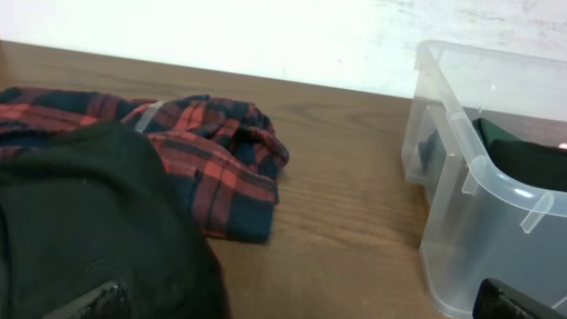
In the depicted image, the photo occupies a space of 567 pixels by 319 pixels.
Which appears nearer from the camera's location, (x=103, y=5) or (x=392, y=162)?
(x=392, y=162)

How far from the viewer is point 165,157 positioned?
0.993 feet

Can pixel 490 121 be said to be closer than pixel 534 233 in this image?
No

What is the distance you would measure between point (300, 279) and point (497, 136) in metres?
0.264

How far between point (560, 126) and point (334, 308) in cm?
37.0

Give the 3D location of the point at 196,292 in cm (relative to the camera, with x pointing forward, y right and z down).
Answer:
(23.1, -5.6, 8.6)

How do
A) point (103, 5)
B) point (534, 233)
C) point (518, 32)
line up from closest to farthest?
1. point (534, 233)
2. point (518, 32)
3. point (103, 5)

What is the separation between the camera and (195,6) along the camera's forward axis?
22.53 inches

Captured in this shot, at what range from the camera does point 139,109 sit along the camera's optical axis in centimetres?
38.6

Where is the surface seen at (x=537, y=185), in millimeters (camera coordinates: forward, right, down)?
(250, 182, 18)

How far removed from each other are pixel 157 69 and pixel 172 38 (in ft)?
0.187

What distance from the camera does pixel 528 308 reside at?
0.071 meters

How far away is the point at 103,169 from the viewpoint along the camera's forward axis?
0.852ft

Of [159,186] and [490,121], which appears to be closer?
[159,186]

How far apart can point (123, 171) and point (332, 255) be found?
0.181m

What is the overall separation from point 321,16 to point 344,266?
1.313 ft

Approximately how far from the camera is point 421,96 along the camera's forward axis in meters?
0.373

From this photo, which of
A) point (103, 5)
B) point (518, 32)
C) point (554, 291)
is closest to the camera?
point (554, 291)

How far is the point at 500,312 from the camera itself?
3.02 inches

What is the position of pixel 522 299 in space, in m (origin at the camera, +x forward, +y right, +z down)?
(0.076, 0.053, 0.031)

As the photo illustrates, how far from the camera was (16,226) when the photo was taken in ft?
0.745

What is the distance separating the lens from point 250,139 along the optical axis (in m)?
0.368

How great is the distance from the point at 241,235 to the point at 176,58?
1.390ft
